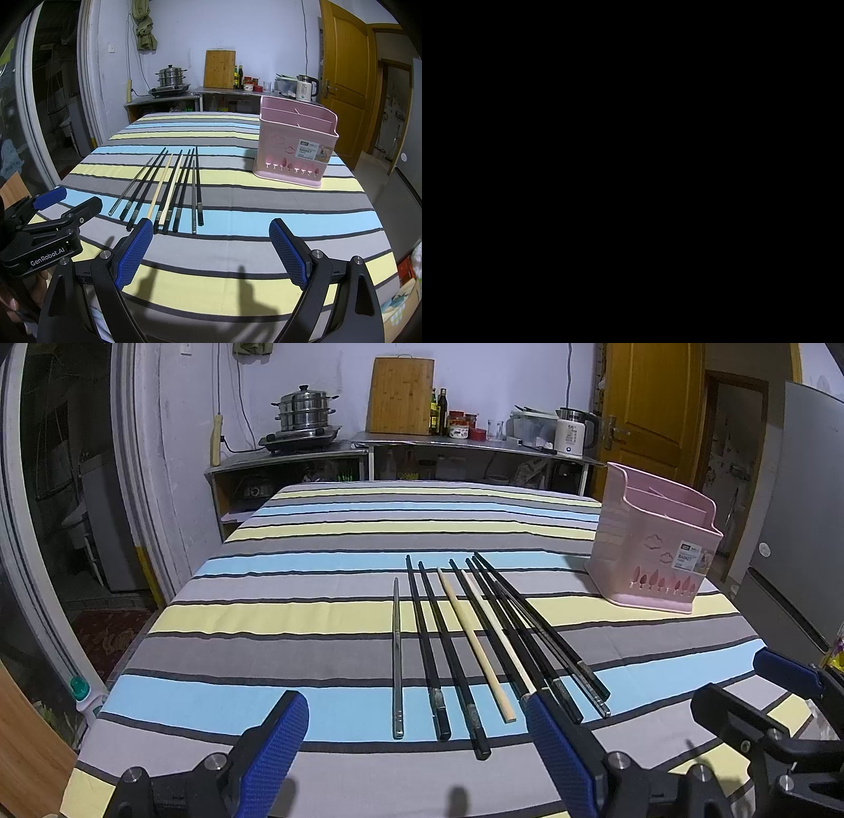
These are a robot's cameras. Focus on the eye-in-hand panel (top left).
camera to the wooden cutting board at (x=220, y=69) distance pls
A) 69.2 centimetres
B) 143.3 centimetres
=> B
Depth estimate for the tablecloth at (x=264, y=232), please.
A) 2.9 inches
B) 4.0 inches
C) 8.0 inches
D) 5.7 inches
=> C
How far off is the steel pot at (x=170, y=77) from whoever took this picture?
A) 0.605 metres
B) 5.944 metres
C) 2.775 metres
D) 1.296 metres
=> D
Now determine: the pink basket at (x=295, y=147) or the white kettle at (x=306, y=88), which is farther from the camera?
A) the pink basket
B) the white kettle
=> B
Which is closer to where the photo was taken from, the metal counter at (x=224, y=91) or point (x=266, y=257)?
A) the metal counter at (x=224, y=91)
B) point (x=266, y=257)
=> B
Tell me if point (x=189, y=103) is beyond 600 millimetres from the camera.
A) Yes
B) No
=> A
